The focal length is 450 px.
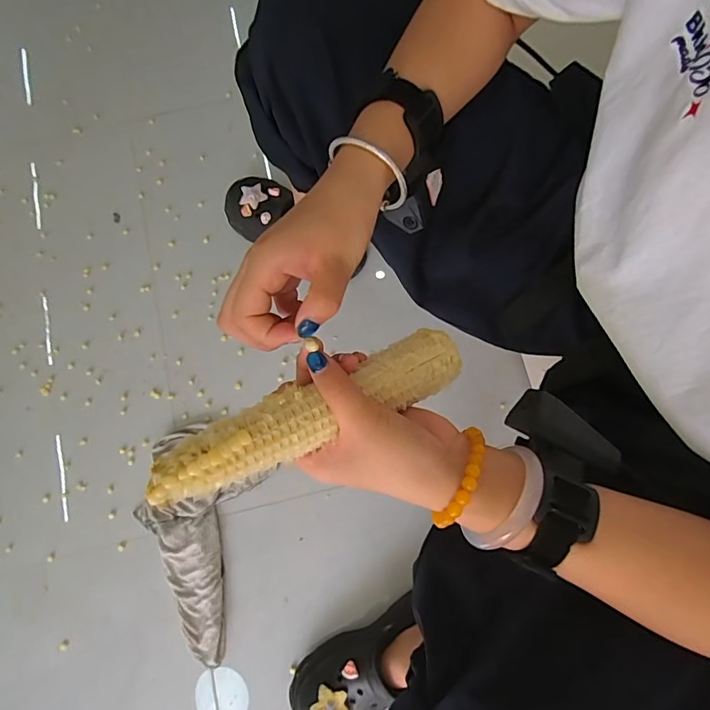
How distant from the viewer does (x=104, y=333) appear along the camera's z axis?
82.5 cm

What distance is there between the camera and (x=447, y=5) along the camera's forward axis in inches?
12.31

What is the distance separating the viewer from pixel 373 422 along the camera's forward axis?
0.254 metres

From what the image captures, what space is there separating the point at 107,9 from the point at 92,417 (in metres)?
0.896

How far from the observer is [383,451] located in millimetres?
250

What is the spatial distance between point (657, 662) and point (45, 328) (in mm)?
953

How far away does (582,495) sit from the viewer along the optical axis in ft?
0.848

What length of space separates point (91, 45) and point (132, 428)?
2.768ft

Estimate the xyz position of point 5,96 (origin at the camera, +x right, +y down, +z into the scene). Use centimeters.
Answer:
(-75.0, -55.5, 97.2)

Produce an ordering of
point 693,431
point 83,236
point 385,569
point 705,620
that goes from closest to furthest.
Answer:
point 705,620 → point 693,431 → point 385,569 → point 83,236

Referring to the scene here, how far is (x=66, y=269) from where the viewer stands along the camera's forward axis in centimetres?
85.5

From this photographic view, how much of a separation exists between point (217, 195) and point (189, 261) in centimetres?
14.5

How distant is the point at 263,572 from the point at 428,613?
0.479m

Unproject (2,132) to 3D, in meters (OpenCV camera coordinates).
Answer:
(-0.716, -0.452, 0.920)

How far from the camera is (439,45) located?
1.016ft

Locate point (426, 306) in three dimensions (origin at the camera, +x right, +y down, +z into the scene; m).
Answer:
(0.081, -0.055, 0.512)

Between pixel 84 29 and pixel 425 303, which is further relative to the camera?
pixel 84 29

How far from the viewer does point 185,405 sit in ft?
2.592

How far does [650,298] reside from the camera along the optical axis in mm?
317

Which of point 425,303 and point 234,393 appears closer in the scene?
point 425,303

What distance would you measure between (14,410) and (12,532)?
0.203 meters

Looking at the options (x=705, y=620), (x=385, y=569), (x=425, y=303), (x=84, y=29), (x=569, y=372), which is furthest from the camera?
(x=84, y=29)

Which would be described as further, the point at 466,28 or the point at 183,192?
the point at 183,192
